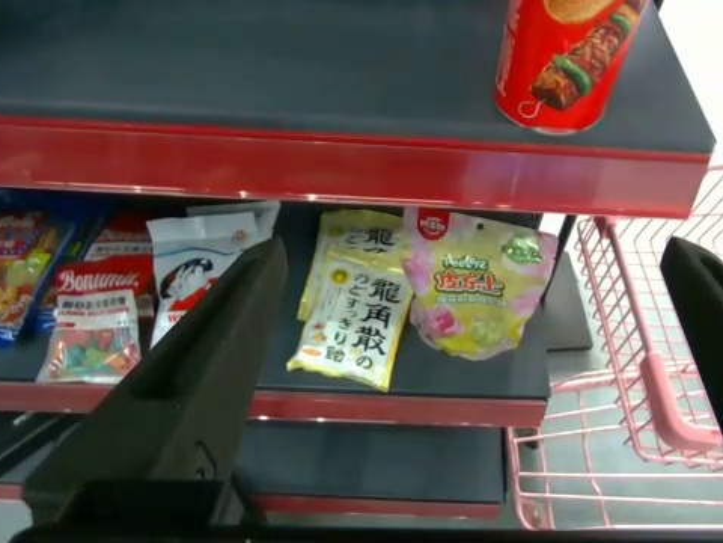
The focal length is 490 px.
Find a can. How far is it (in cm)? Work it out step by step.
Pixel: (567, 38)
Opposite edges: (502, 50), (618, 70)
Span in pixels = sqrt((618 - 502)^2 + (70 - 50)^2) = 118 px
True span: about 6.0 cm
Distance = focal length * true span / span in pixels = 490 * 6.0 / 118 = 24.9 cm
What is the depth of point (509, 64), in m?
0.260
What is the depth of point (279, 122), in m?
0.271
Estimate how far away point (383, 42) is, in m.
0.323
